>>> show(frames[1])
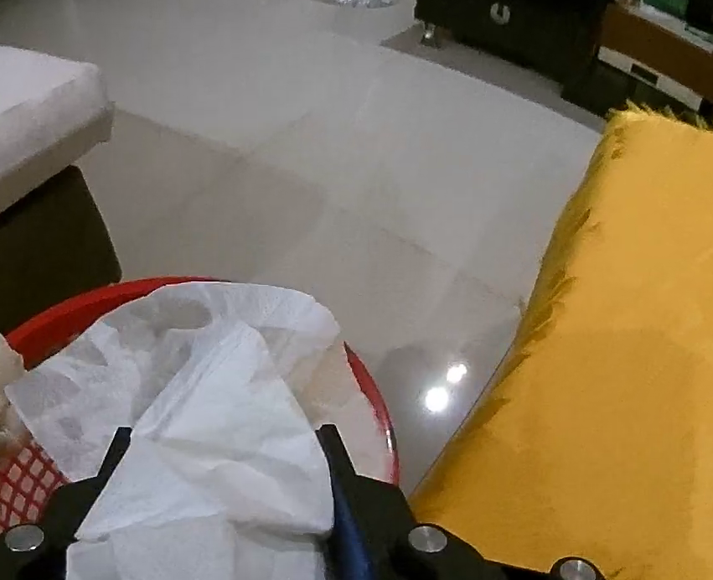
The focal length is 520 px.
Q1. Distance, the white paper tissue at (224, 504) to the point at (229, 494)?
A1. 3 mm

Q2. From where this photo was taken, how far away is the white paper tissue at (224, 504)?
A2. 79 mm

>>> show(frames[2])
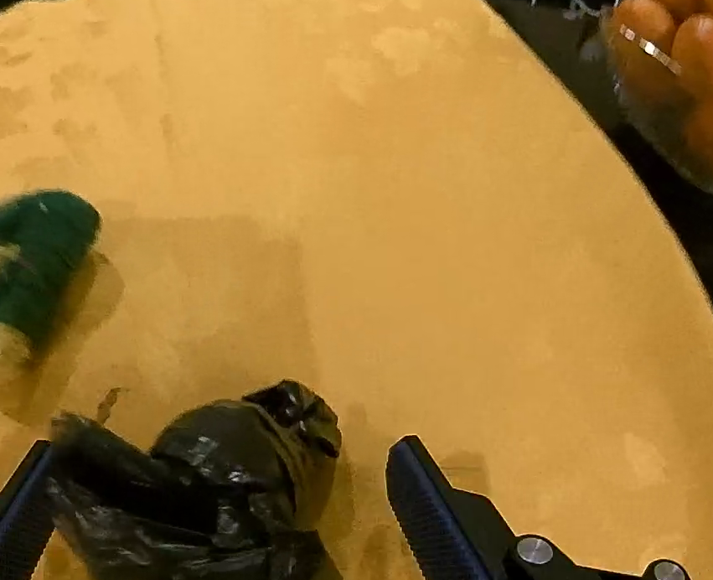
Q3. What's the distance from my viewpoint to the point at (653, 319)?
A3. 182 mm

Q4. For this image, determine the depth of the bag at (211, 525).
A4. 82 mm

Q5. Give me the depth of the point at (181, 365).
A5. 147 mm

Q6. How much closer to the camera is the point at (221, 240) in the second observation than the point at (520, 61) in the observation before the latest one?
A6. 1116 mm

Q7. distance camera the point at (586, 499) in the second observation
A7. 135 mm

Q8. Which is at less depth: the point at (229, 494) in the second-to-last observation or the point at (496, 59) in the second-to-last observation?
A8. the point at (229, 494) in the second-to-last observation

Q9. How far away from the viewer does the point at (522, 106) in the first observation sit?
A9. 1157 mm

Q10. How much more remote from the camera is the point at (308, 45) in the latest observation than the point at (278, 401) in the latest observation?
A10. 186 mm

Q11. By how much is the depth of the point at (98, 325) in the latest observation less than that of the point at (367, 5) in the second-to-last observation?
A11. 1425 mm

